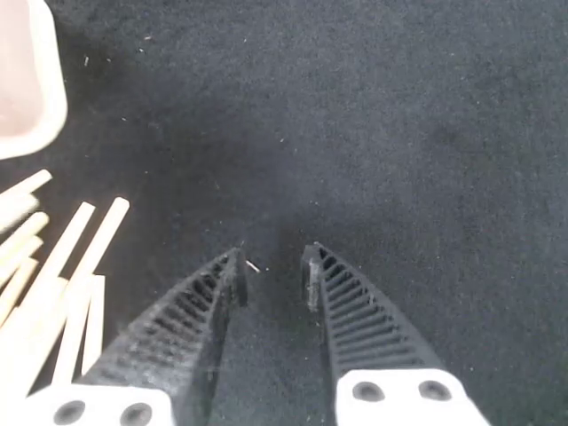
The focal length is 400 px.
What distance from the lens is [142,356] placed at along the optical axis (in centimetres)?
9.1

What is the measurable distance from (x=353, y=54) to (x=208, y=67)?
0.060 m

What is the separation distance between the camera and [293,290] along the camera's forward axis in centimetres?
14.8

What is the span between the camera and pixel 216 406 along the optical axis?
14.1 cm

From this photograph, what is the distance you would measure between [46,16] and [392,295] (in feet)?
0.575

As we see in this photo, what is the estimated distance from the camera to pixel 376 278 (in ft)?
0.493

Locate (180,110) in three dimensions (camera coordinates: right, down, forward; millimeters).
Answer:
(-45, -41, 159)

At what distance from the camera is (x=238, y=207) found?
153 millimetres

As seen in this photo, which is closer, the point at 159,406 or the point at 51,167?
the point at 159,406

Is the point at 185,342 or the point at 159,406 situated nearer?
the point at 159,406

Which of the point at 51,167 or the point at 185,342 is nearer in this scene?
the point at 185,342

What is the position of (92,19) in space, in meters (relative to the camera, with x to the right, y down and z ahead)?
(-0.083, -0.080, 0.165)

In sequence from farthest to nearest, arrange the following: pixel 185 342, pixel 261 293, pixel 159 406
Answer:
1. pixel 261 293
2. pixel 185 342
3. pixel 159 406

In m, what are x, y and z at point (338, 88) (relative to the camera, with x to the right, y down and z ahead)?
(0.018, -0.051, 0.163)

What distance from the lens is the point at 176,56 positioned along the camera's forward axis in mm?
163

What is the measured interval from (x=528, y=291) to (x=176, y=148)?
14.5 centimetres

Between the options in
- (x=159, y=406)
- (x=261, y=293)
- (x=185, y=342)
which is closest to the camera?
(x=159, y=406)

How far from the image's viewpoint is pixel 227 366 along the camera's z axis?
0.143m

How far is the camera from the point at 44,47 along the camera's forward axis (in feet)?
0.516

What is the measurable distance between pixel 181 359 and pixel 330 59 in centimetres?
12.8

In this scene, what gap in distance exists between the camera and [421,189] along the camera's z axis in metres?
0.157

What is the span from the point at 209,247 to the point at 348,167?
0.062m

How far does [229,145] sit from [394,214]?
0.229 feet
